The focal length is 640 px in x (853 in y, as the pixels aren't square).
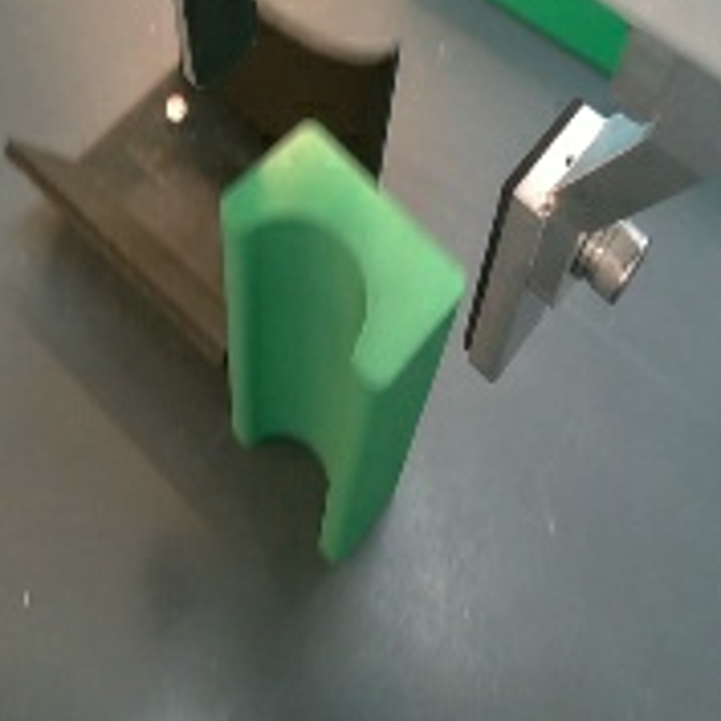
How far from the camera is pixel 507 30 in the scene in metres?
0.366

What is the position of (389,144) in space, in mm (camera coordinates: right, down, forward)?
(14, -82, 319)

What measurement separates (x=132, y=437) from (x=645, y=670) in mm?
196

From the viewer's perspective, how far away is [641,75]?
0.088 metres

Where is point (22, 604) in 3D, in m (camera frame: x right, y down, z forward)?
(-0.116, 0.063, 0.214)

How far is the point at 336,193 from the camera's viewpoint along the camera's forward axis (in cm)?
17.0

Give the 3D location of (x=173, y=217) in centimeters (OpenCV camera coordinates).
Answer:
(-8.4, -4.8, 27.7)

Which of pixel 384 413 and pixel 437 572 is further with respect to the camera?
pixel 437 572

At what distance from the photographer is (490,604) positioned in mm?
236

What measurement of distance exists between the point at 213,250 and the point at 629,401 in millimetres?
183

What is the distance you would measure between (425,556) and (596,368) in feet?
0.334

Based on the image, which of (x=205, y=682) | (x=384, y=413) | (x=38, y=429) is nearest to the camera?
(x=384, y=413)

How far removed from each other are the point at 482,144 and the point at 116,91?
19.0 centimetres

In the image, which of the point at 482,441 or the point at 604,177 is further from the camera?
the point at 482,441

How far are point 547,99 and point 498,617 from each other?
21.4 centimetres

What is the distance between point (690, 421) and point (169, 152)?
246 millimetres

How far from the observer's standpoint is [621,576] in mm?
247

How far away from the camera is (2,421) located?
9.34 inches

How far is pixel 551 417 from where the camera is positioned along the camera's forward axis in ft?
0.884

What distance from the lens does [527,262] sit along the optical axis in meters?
0.115

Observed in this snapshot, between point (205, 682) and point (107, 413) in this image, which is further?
point (107, 413)

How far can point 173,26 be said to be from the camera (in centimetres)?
33.5

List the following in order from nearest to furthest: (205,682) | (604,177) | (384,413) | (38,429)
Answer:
1. (604,177)
2. (384,413)
3. (205,682)
4. (38,429)
